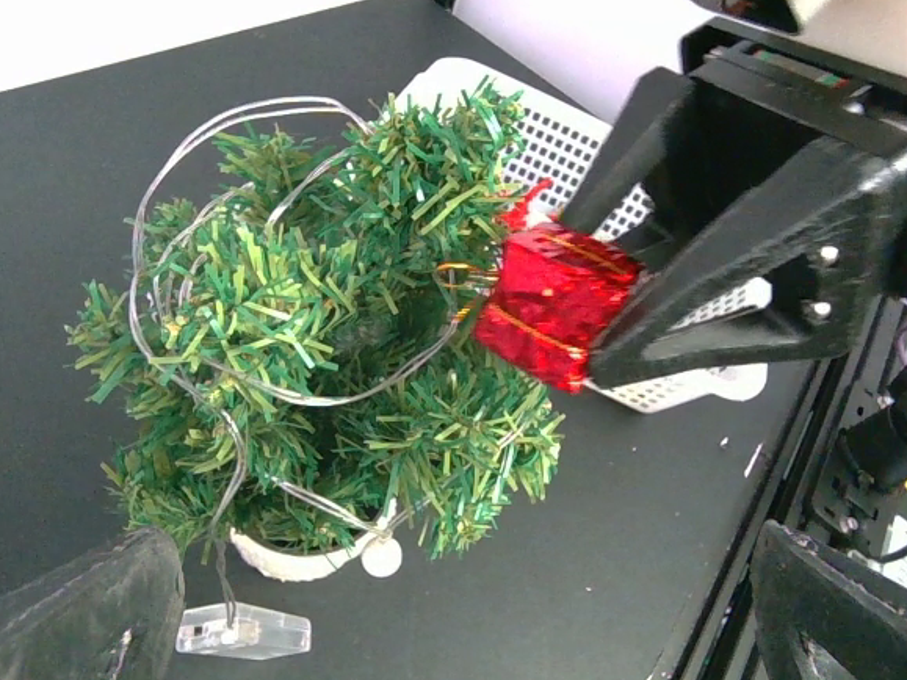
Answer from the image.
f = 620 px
Input: Down or up in the picture: which way must the foliage go to end up at the basket at x=566, y=135?
Output: Up.
Input: To get to the red foil gift ornament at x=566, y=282, what vertical direction in the photo does the basket at x=566, y=135 need to move in?
Output: Down.
Input: Seen from the wrist camera, is moving the basket at x=566, y=135 toward the foliage a move to the right or to the left?
Output: Left.
Input: quick depth q: does the red foil gift ornament need to go farther from the cam or closer to the cam to get to the basket at x=566, y=135?
Output: Farther.
Input: If the fingers spread to 0.05 metres, is the red foil gift ornament too wide for them? Yes or no?
Output: No.
Input: Thinking about the foliage, would the basket at x=566, y=135 need to go farther away from the camera or closer to the camera to end up in the same spot?
Output: Closer.
Input: In terms of the image's left and right, which way does the red foil gift ornament go to reach the foliage?
Output: Left.
